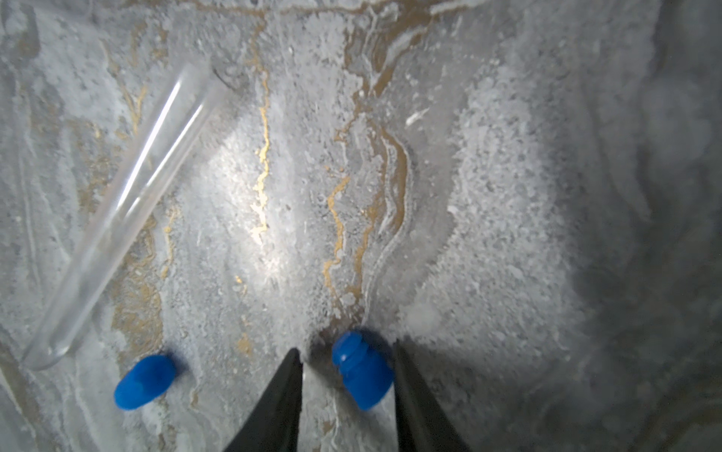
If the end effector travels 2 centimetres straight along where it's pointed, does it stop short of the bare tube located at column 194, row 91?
Yes

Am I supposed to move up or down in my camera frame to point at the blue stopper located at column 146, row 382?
Down

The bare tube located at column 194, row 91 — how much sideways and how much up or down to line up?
Left: 5.7 centimetres and up: 8.6 centimetres

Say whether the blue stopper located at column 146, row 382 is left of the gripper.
Yes

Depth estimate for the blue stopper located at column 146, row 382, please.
10.3 centimetres

